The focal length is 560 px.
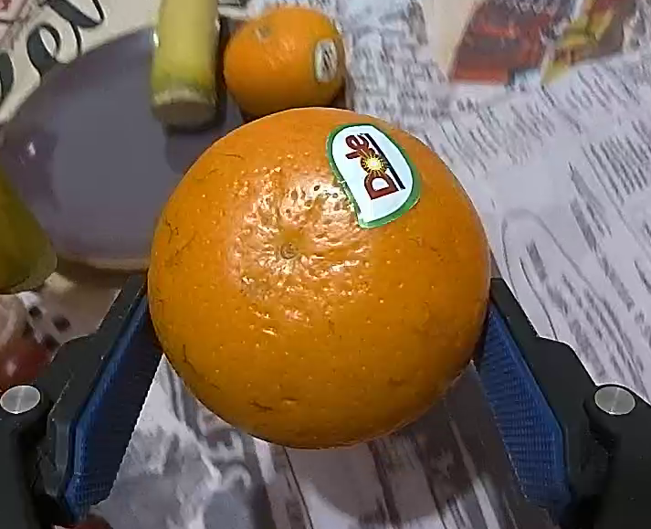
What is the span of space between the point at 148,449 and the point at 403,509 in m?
0.095

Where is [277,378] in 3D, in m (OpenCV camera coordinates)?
(-0.008, 0.018, 0.089)

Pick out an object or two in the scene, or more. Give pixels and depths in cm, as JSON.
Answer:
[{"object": "smaller orange", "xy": [284, 59], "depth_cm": 25.4}, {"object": "cloth-covered desk", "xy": [647, 129], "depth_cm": 25.3}, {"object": "dark plate", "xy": [96, 166], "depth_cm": 28.4}]

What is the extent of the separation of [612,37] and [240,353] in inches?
12.62

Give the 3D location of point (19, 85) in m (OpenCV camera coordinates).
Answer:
(-0.217, -0.117, 0.342)

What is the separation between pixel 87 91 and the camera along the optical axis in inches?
12.30

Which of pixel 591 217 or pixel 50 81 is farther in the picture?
pixel 50 81

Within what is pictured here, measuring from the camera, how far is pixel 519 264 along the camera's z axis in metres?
0.229

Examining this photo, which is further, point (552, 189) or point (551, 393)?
point (552, 189)

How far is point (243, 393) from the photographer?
91mm

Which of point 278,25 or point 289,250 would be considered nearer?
point 289,250

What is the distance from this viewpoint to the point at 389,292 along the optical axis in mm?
87

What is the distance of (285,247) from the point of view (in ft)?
0.288

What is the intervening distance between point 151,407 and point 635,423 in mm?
181

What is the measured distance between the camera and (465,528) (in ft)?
0.581

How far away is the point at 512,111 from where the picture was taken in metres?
0.275

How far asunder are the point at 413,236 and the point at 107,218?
0.211 metres

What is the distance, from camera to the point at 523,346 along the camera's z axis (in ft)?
0.305
